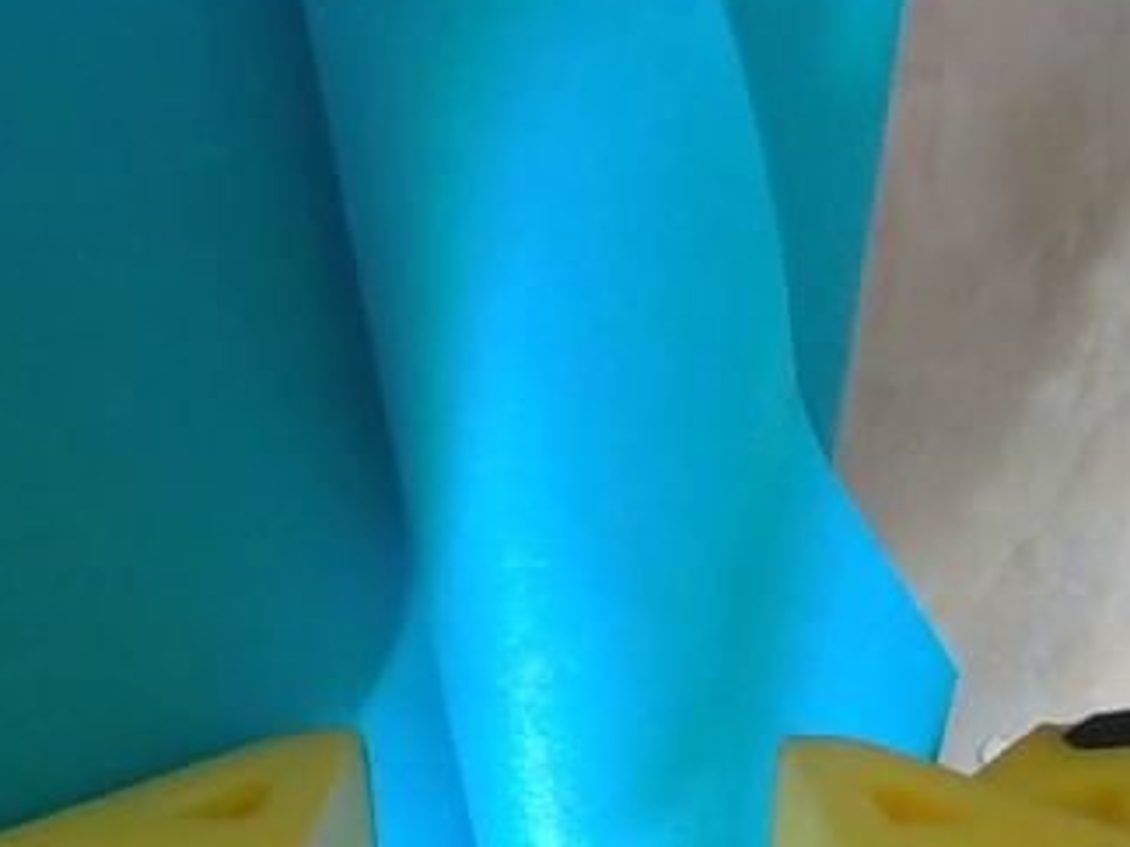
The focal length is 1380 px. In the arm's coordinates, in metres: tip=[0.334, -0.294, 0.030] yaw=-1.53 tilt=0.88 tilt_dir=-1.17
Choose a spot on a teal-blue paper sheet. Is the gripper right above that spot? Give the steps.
Teal-blue paper sheet: at (327, 145)
Where the gripper would land: (569, 801)
Offset right in the picture ≈ -0.009 m
Offset up in the picture ≈ 0.044 m
Picture right, in the arm's axes = (cos(yaw), sin(yaw)) = (cos(-1.53), sin(-1.53)) = (0.041, -0.999)
Picture up, in the arm's axes = (-sin(yaw), cos(yaw)) = (0.999, 0.041)
Move = offset right × picture right + offset up × picture up = -0.009 × (0.041, -0.999) + 0.044 × (0.999, 0.041) = (0.044, 0.011) m
New position = tip + move = (0.334, -0.294) + (0.044, 0.011) = (0.378, -0.283) m
Length of the move = √(0.044² + 0.011²) = 0.045 m
Lined up (within 0.02 m)? 0.045 ≥ 0.02, so no
